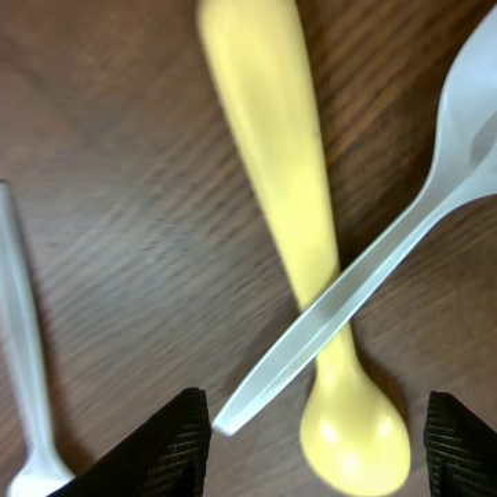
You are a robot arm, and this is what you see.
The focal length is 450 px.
**Question:** Should I tell a person facing the camera to turn to their left from the yellow spoon at pixel (279, 207) to find the lone spoon at pixel (8, 304)?
A. yes
B. no
**Answer:** B

**Question:** Which edge of the image, left or right, is the gripper closer to than the lone spoon at pixel (8, 304) is?
A. right
B. left
**Answer:** A

**Question:** Does a band rising from the image's bottom edge touch the yellow spoon at pixel (279, 207) before it touches the lone spoon at pixel (8, 304)?
A. yes
B. no
**Answer:** B

